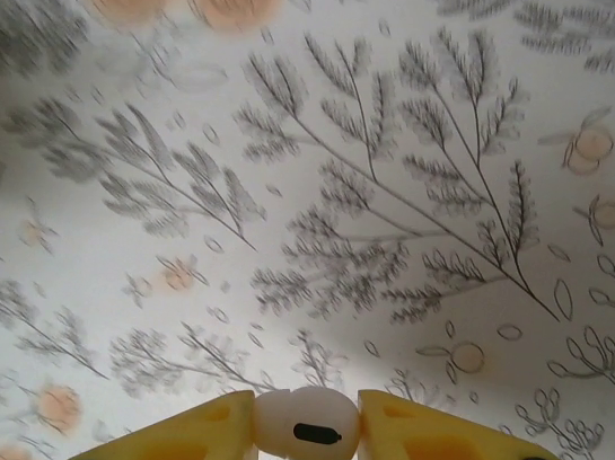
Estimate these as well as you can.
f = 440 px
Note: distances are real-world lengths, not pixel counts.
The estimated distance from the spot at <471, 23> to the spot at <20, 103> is 16.2 cm.
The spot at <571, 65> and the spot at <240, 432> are 12.9 cm apart.
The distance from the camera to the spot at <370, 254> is 13.6 cm.
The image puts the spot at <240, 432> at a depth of 7.2 cm.
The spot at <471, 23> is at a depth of 13.2 cm.
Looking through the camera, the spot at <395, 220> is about 13.4 cm away.
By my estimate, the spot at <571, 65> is 12.5 cm from the camera.
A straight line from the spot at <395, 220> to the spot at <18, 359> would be 14.9 cm long.
